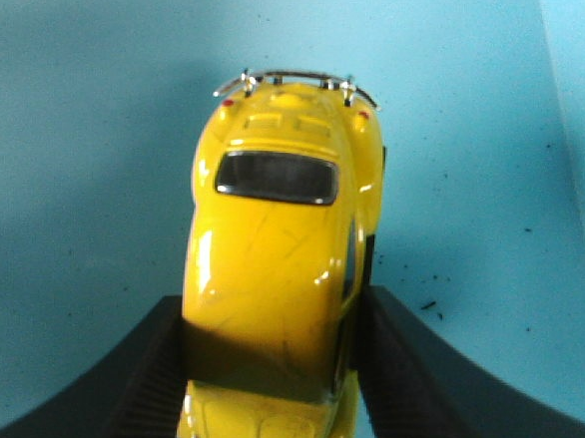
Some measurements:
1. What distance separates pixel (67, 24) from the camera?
19.9cm
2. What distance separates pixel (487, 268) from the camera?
16.3cm
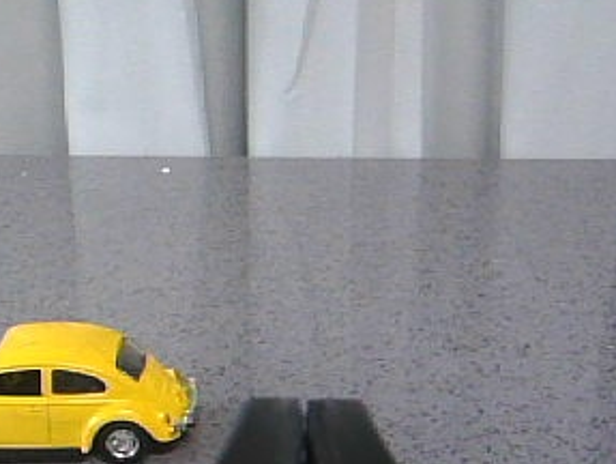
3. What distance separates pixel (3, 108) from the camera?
76.8cm
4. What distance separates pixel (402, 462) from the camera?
37.6cm
